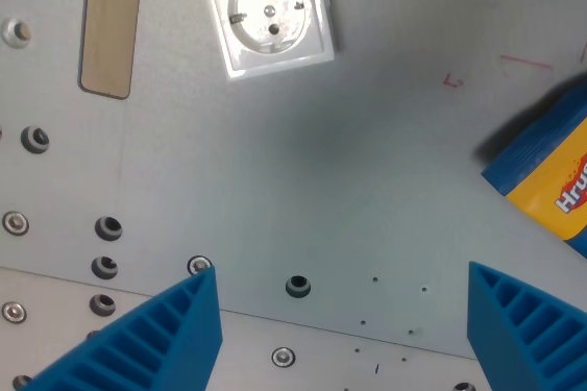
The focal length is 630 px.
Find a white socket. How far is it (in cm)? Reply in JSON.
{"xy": [270, 19], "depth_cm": 35.0}
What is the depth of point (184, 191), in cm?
42.5
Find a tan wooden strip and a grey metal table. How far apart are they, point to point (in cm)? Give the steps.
Tan wooden strip: at (107, 30), depth ≈ 38.4 cm
Grey metal table: at (344, 155), depth ≈ 41.6 cm
Offset across the image ≈ 15.9 cm
Depth offset = 41.6 − 38.4 = 3.2 cm
Straight-line distance = √(offset across the image² + depth offset²) = √(15.9² + 3.2²) = 16.2 cm
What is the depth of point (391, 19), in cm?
38.2
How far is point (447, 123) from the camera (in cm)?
40.8
